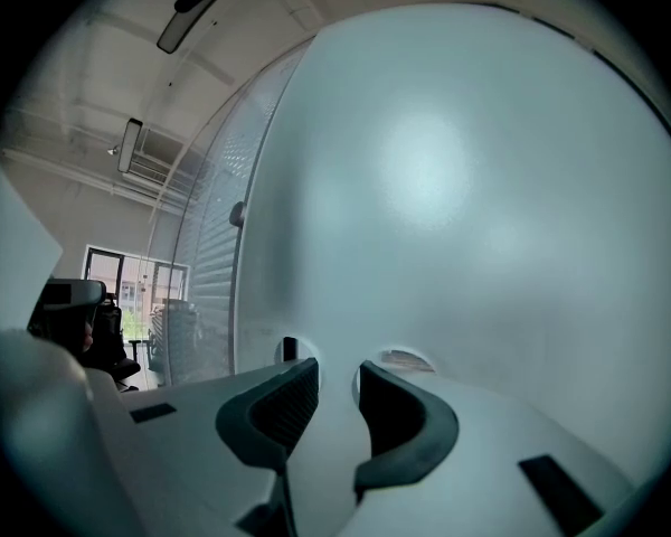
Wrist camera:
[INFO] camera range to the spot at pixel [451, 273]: 125 mm
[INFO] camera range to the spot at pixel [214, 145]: 461 mm
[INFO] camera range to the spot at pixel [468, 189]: 126 mm
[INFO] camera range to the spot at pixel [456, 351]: 116 mm
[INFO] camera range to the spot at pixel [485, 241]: 118 mm
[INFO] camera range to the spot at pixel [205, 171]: 424 mm
